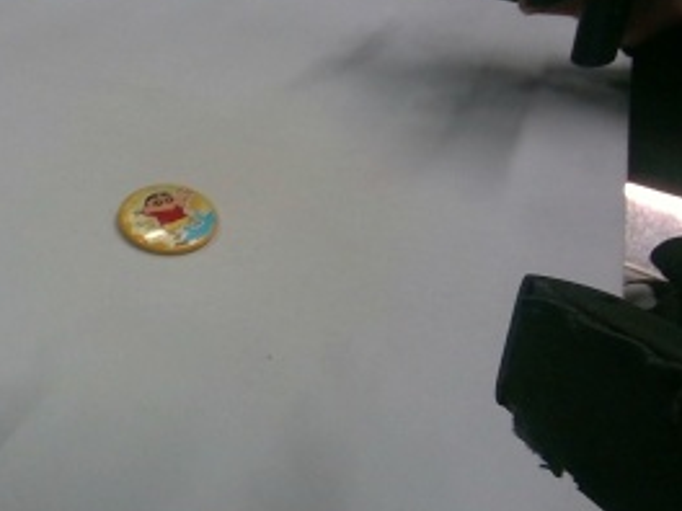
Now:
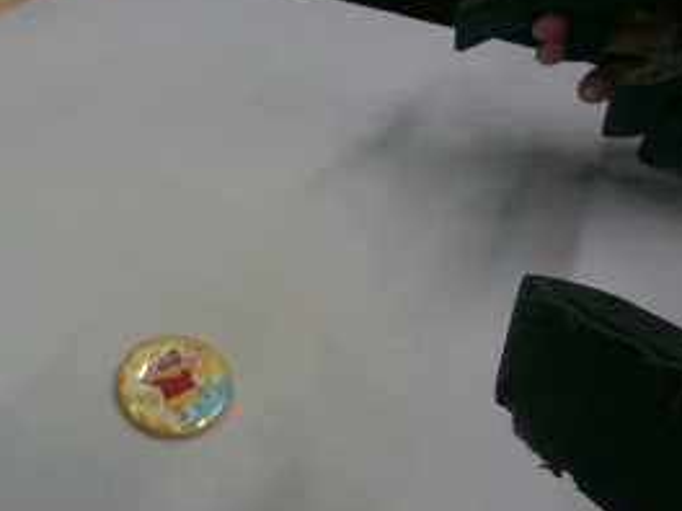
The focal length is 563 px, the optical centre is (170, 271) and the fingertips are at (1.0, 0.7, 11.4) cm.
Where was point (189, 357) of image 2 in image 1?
[181, 197]
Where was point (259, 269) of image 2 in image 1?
[240, 144]
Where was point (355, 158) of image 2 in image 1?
[326, 71]
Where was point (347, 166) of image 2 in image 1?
[319, 77]
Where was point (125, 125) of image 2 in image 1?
[116, 47]
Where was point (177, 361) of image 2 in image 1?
[170, 200]
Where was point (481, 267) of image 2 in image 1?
[435, 150]
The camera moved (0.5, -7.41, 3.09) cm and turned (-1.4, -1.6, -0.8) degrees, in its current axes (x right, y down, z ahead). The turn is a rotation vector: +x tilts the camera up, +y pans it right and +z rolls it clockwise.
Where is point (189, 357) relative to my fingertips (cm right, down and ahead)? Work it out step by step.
Match in image 1: (181, 197)
Lens distortion: small
Corrected for the turn = (181, 197) rotated by (1.4, 1.6, 0.8) degrees = (198, 183)
Parallax in y = 183 − 357 = -174 px
Pixels from centre = 183 − 271 = -88 px
Depth = (focal length × move down − pixels from centre × move ahead) ÷ parallax = (563 × (-7.41) − (-88) × 3.09) ÷ (-174) = (-4171.83 − (-271.92)) ÷ (-174) = -3899.91 ÷ (-174) = 22.4 cm
Right of the camera = (x − centre x) × depth ÷ focal length = (189 − 170) × 22.4 ÷ 563 = 0.8 cm
Down from the camera = (y − centre y) × depth ÷ focal length = (357 − 271) × 22.4 ÷ 563 = 3.4 cm
From the fingertips = (right, down, depth) − fingertips = (0.8, 3.4, 22.4) − (1.0, 0.7, 11.4) = (-0.2, 2.7, 11.0) cm
Between the fingers? no
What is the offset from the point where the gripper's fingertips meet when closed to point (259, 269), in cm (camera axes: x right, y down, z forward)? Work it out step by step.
Match in image 1: (240, 144)
Lens distortion: small
Corrected for the turn = (240, 144) rotated by (1.4, 1.6, 0.8) degrees = (258, 130)
Parallax in y = 130 − 269 = -139 px
Pixels from centre = 130 − 271 = -141 px
Depth = (focal length × move down − pixels from centre × move ahead) ÷ parallax = (563 × (-7.41) − (-141) × 3.09) ÷ (-139) = (-4171.83 − (-435.69)) ÷ (-139) = -3736.14 ÷ (-139) = 26.9 cm
Right of the camera = (x − centre x) × depth ÷ focal length = (259 − 170) × 26.9 ÷ 563 = 4.3 cm
Down from the camera = (y − centre y) × depth ÷ focal length = (269 − 271) × 26.9 ÷ 563 = -0.1 cm
From the fingertips = (right, down, depth) − fingertips = (4.3, -0.1, 26.9) − (1.0, 0.7, 11.4) = (3.3, -0.8, 15.5) cm
Between the fingers? no
